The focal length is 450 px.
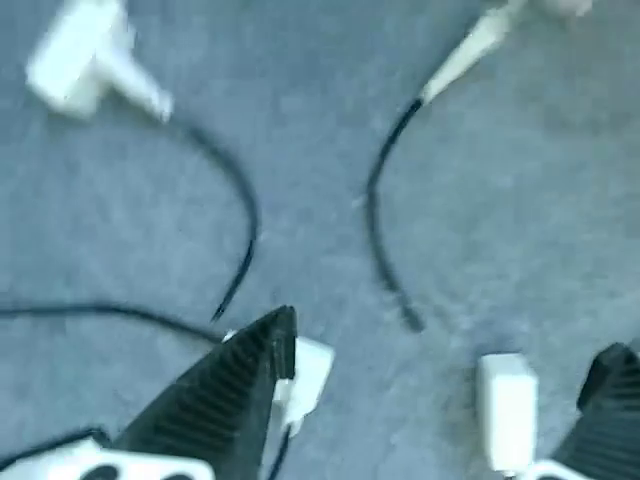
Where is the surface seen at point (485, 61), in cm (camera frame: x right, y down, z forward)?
(7.5, -8.7, 22.0)

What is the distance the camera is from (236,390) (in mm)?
95

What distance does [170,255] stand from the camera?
0.800ft

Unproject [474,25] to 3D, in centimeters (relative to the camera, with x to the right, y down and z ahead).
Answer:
(6.9, -10.4, 21.9)

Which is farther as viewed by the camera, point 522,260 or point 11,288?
point 11,288

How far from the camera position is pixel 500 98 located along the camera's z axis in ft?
0.727

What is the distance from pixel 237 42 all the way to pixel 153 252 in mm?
118

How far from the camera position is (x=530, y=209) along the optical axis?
0.227m

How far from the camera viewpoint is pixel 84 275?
24.9 centimetres

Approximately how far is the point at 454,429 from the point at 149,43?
255 millimetres

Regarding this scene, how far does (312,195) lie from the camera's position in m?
0.234

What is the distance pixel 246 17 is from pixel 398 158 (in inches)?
4.04

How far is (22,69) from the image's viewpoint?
23.6 centimetres

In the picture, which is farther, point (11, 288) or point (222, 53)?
point (11, 288)

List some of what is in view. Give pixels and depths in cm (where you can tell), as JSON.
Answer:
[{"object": "curling black cord", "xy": [252, 211]}, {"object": "short black lead", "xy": [374, 226], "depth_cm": 23.3}, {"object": "white outlet block", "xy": [301, 373]}, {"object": "slim pale plug", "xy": [469, 48], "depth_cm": 21.7}, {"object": "small white rectangular block", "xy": [506, 410], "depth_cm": 20.8}]

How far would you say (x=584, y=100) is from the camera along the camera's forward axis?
219mm

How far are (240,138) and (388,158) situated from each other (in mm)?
77
